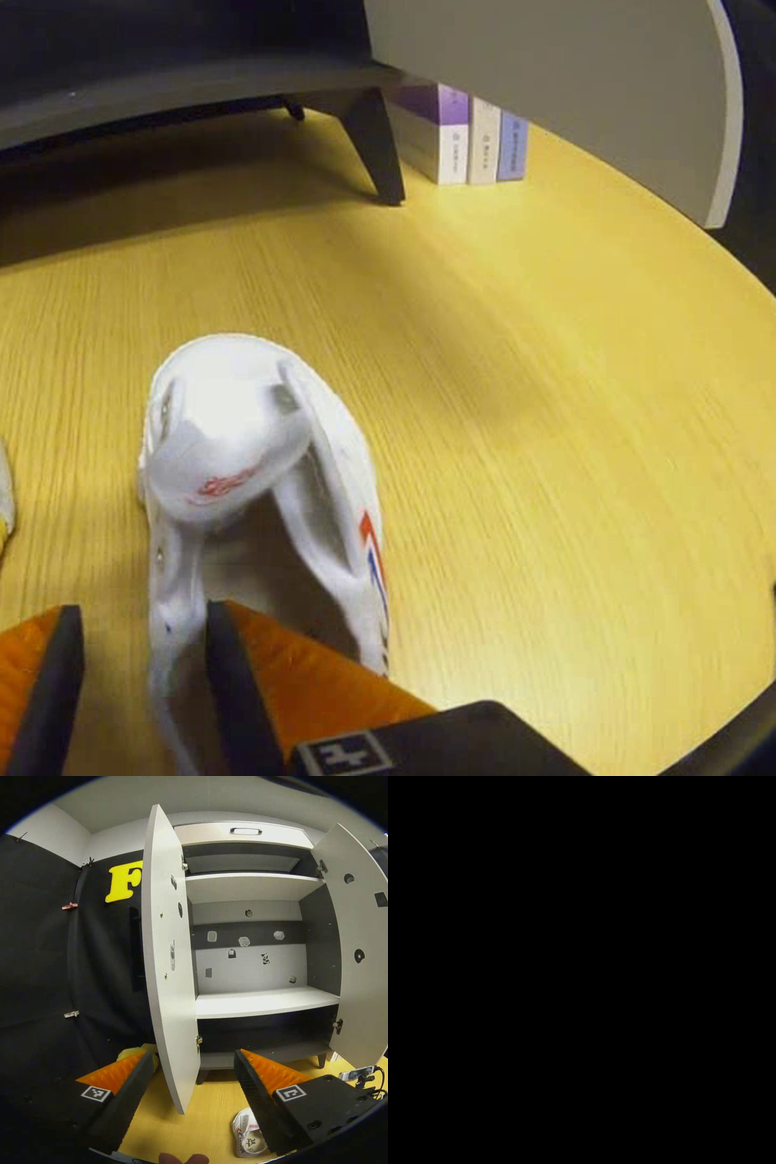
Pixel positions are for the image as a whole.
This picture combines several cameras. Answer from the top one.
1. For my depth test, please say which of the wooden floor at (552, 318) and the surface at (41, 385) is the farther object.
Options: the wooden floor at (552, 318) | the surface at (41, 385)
the wooden floor at (552, 318)
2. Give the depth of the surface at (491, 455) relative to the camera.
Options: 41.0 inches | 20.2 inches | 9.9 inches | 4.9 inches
9.9 inches
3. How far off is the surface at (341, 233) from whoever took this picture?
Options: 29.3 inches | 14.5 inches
14.5 inches
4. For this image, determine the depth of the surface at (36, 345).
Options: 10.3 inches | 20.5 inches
10.3 inches
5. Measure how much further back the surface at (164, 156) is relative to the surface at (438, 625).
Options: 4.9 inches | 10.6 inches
10.6 inches
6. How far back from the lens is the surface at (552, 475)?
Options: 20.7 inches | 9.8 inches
9.8 inches
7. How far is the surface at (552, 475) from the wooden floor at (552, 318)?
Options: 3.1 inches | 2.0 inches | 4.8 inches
4.8 inches
